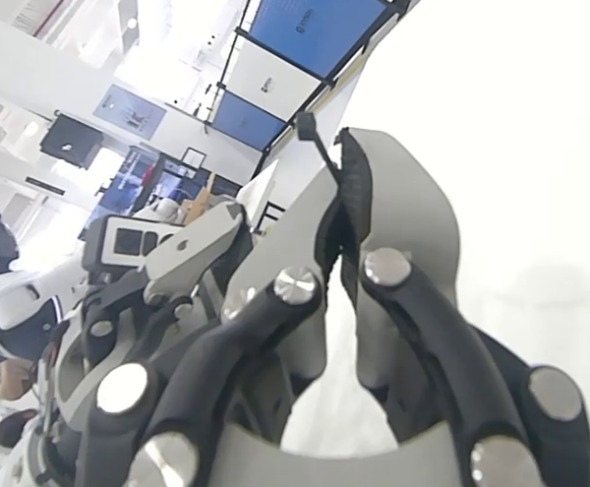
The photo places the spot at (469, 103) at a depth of 12.1 in.
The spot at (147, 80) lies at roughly 246.4 in from the camera.
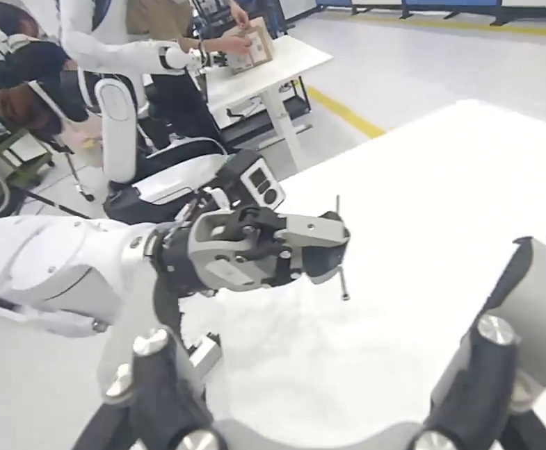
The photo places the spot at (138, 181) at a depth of 73.6 in.
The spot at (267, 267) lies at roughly 9.3 in from the camera.
